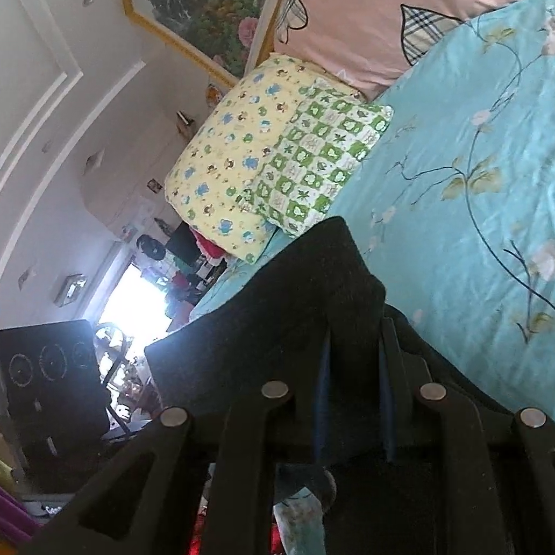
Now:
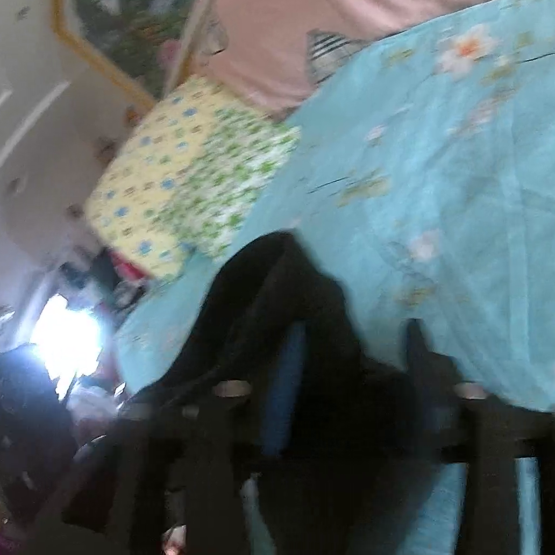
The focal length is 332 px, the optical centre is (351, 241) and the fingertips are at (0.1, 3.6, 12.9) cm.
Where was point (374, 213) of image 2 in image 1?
[487, 211]
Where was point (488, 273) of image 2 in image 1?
out of view
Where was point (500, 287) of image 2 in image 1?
out of view
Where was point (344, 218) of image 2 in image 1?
[451, 212]
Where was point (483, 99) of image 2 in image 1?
out of view
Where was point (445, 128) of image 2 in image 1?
out of view
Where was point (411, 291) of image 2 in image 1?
[535, 315]
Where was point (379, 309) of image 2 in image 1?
[493, 331]
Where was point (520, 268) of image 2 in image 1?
out of view
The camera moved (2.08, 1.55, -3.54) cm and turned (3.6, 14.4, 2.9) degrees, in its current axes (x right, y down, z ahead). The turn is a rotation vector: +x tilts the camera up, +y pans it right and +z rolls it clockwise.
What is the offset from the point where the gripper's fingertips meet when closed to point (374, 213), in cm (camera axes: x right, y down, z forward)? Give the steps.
Match in image 1: (487, 211)
Lens distortion: too large to triangulate
Depth by eye ≈ 32.0 cm
Right of the camera = (x - centre x) · depth / focal length = (374 - 351) · 32.0 / 332 = 2.2 cm
Down from the camera = (y - centre y) · depth / focal length = (213 - 241) · 32.0 / 332 = -2.7 cm
Offset = (right, down, depth) - fingertips = (2.2, -2.7, 32.0) - (0.1, 3.6, 12.9) = (2.1, -6.3, 19.1) cm
Between the fingers? no
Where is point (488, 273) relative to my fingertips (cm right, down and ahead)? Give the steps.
Match in image 1: out of view, so can't triangulate
Depth by eye ≈ 17.0 cm
Right of the camera ≈ 7.5 cm
Down from the camera ≈ 1.8 cm
Offset = (right, down, depth) - fingertips = (7.5, 1.8, 17.0) - (0.1, 3.6, 12.9) = (7.4, -1.8, 4.1) cm
Between the fingers? no
